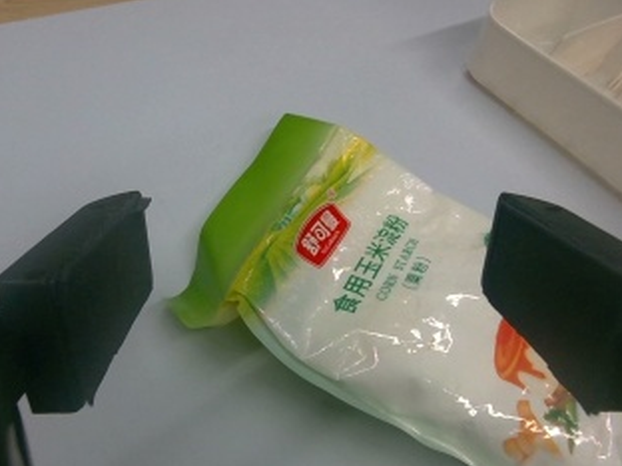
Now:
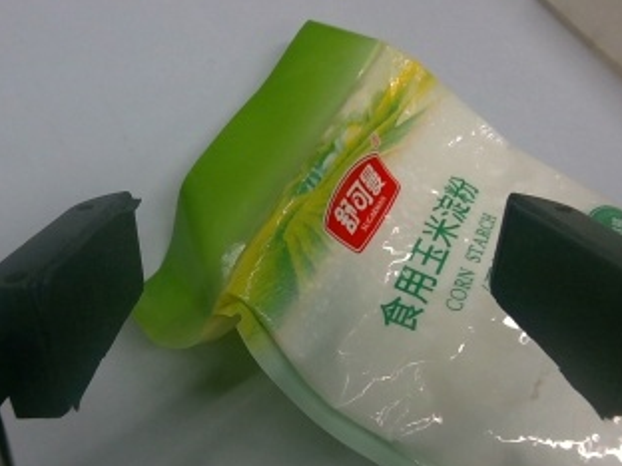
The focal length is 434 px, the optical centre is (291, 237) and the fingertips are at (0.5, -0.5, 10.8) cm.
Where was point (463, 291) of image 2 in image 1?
[388, 288]
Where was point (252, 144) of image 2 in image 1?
[245, 200]
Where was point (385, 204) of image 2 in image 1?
[339, 235]
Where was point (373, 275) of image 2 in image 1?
[328, 281]
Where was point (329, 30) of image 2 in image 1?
[300, 119]
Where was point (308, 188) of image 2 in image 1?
[282, 226]
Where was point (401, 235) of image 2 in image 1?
[349, 256]
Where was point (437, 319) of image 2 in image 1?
[369, 306]
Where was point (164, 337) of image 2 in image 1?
[191, 320]
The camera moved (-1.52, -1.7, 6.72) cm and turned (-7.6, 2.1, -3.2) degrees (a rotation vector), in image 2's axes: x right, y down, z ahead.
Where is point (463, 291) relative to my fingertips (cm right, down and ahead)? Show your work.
In image 1: (388, 288)
Lens distortion: small
Without the rotation = (388, 288) rotated by (7.6, -2.1, 3.2) degrees = (369, 235)
Disparity in x = 369 - 463 = -94 px
Pixels from centre = 369 - 291 = 78 px
Depth = (focal length * move right - pixels from centre * move ahead) / disparity = (434 * (-1.52) - 78 * 6.72) / (-94) = (-659.68 - 524.16) / (-94) = -1183.84 / (-94) = 12.6 cm
Right of the camera = (x - centre x) * depth / focal length = (463 - 291) * 12.6 / 434 = 5.0 cm
Down from the camera = (y - centre y) * depth / focal length = (291 - 237) * 12.6 / 434 = 1.6 cm
From the fingertips = (right, down, depth) - fingertips = (5.0, 1.6, 12.6) - (0.5, -0.5, 10.8) = (4.5, 2.1, 1.8) cm
Between the fingers? no
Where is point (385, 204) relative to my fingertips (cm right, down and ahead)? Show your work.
In image 1: (339, 235)
Lens distortion: small
Without the rotation = (339, 235) rotated by (7.6, -2.1, 3.2) degrees = (325, 179)
Disparity in x = 325 - 385 = -60 px
Pixels from centre = 325 - 291 = 34 px
Depth = (focal length * move right - pixels from centre * move ahead) / disparity = (434 * (-1.52) - 34 * 6.72) / (-60) = (-659.68 - 228.48) / (-60) = -888.16 / (-60) = 14.8 cm
Right of the camera = (x - centre x) * depth / focal length = (385 - 291) * 14.8 / 434 = 3.2 cm
Down from the camera = (y - centre y) * depth / focal length = (204 - 237) * 14.8 / 434 = -1.1 cm
From the fingertips = (right, down, depth) - fingertips = (3.2, -1.1, 14.8) - (0.5, -0.5, 10.8) = (2.7, -0.6, 4.0) cm
Between the fingers? no
